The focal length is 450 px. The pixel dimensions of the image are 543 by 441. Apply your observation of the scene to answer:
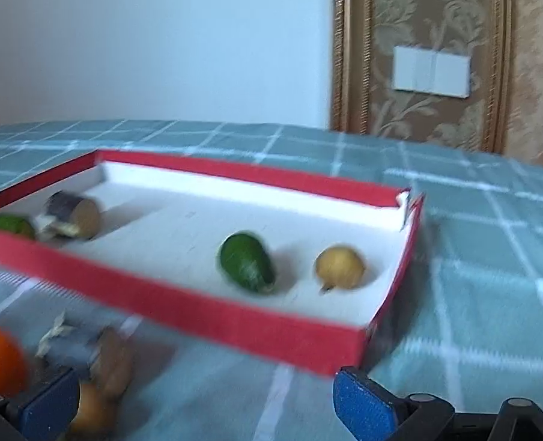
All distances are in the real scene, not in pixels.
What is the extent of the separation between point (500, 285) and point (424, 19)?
69.2cm

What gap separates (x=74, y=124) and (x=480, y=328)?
27.29 inches

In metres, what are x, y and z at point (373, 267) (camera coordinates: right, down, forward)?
(0.070, 0.030, 0.299)

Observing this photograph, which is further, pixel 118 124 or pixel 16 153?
pixel 118 124

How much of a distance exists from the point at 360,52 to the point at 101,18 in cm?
52.9

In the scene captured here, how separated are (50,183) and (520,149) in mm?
1020

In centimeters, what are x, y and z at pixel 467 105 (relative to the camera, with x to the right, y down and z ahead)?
(42.2, -24.9, 87.6)

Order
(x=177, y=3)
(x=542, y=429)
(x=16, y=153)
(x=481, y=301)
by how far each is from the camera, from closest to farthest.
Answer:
(x=542, y=429)
(x=481, y=301)
(x=16, y=153)
(x=177, y=3)

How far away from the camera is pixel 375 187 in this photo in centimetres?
35.1

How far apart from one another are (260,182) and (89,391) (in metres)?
0.252

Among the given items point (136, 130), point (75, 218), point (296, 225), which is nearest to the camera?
point (75, 218)

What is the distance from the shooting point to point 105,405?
0.527 ft

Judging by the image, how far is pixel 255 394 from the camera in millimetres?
194

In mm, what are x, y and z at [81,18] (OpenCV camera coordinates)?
(-386, -441, 829)

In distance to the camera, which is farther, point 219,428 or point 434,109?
point 434,109

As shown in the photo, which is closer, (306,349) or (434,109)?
(306,349)

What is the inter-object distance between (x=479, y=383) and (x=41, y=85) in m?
0.986

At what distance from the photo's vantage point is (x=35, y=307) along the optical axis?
24.2 cm

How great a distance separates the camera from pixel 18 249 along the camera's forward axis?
259 millimetres

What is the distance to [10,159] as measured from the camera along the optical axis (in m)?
0.529

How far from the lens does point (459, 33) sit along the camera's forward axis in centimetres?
81.6

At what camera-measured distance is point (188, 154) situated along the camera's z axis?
53.1cm

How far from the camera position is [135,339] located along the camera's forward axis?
0.223 meters
